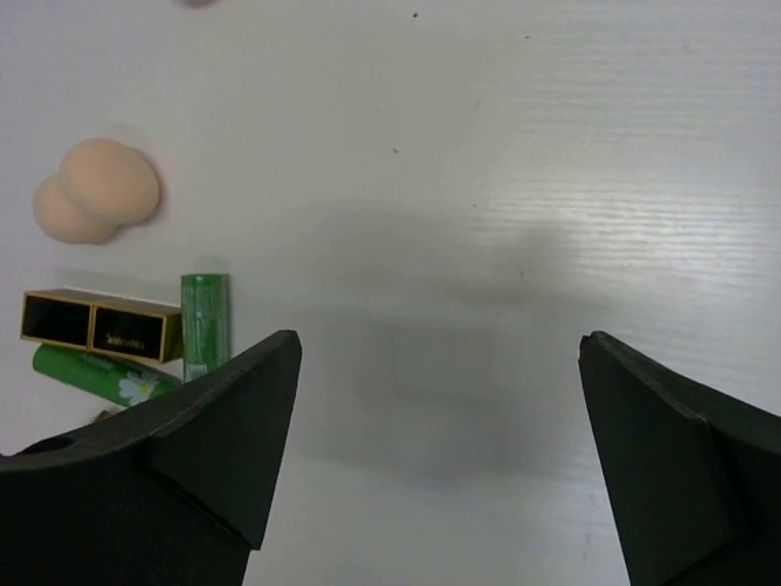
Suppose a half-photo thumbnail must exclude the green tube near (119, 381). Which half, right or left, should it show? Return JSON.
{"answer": "right"}
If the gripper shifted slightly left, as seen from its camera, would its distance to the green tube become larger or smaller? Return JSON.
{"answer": "smaller"}
